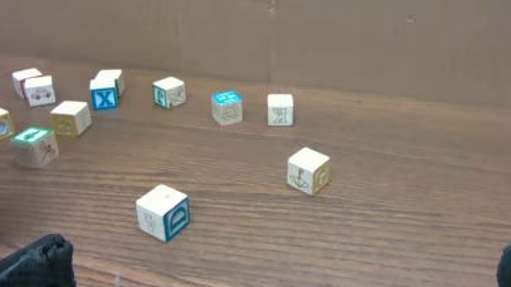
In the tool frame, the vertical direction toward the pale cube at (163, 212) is down.
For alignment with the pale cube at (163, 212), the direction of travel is left.
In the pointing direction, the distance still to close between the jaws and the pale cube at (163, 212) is 199 millimetres.
